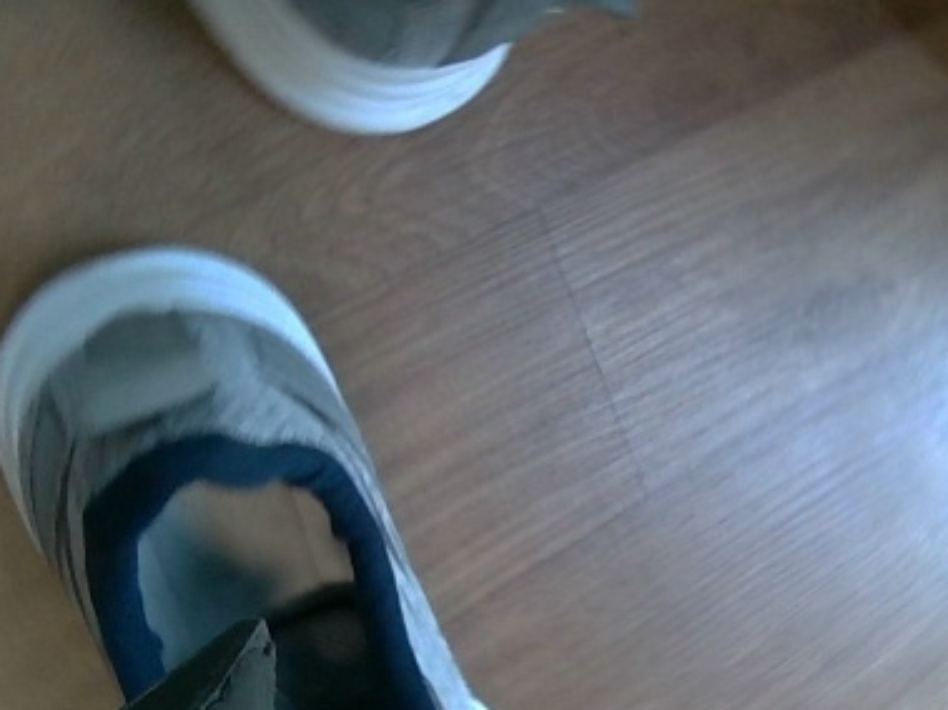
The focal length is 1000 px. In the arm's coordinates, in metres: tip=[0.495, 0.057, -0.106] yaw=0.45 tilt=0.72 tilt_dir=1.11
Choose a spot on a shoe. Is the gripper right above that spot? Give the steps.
Shoe: at (191, 477)
Where the gripper would land: (286, 482)
Offset right in the image ~ -0.018 m
Offset up in the image ~ 0.002 m
Image right, in the arm's axes = (cos(yaw), sin(yaw)) = (cos(0.45), sin(0.45)) = (0.900, 0.435)
Image up, in the arm's axes = (-sin(yaw), cos(yaw)) = (-0.435, 0.900)
Move = offset right * image right + offset up * image up = -0.018 * (0.900, 0.435) + 0.002 * (-0.435, 0.900) = (-0.017, -0.006) m
New position = tip + move = (0.495, 0.057) + (-0.017, -0.006) = (0.478, 0.051) m
Length of the move = sqrt((-0.017)**2 + (-0.006)**2) = 0.018 m
Lined up (within 0.02 m)? 0.018 < 0.02, so yes
